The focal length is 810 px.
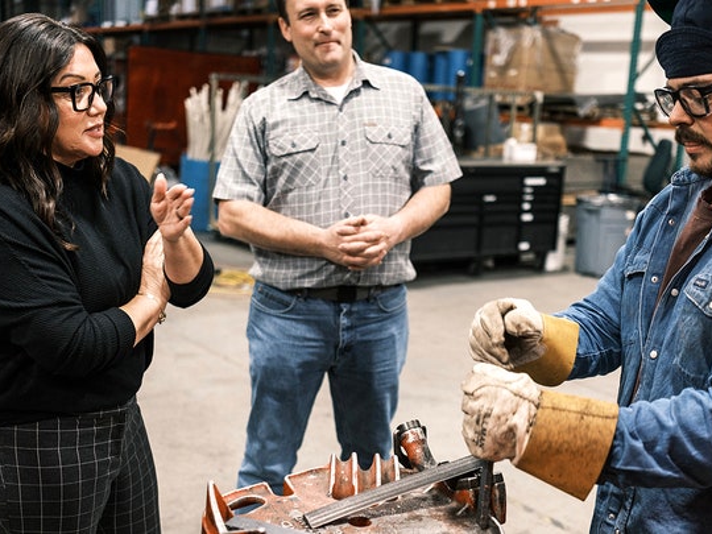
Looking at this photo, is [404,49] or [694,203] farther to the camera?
[404,49]

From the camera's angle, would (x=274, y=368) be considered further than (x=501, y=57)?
No

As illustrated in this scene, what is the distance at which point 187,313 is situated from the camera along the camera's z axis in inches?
212

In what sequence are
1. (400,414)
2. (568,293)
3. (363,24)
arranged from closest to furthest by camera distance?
(400,414) → (568,293) → (363,24)

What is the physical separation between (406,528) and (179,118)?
28.7 feet

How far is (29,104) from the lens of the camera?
1514 millimetres

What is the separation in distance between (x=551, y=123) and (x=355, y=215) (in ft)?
20.0

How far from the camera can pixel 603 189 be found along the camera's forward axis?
780cm

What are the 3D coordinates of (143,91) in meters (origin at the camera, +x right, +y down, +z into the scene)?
(-2.39, -1.97, 9.15)

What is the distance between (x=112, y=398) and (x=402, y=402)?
2.45m

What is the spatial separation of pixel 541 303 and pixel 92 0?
10955 millimetres

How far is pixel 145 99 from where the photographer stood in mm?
9179

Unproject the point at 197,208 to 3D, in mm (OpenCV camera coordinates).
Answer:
(-1521, -556, 7788)

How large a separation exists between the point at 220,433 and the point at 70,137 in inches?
87.1

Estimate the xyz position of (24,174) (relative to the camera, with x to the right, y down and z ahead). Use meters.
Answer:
(-0.61, -0.17, 1.51)

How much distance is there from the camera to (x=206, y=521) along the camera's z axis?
47.4 inches

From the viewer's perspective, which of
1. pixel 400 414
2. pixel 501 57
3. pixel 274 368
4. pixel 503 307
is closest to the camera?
pixel 503 307

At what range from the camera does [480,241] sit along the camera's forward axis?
21.7 ft

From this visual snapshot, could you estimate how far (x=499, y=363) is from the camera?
55.5 inches

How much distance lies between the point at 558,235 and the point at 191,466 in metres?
4.63

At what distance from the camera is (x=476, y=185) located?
6.46m

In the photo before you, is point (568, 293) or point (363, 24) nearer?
point (568, 293)

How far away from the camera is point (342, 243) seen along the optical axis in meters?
2.12
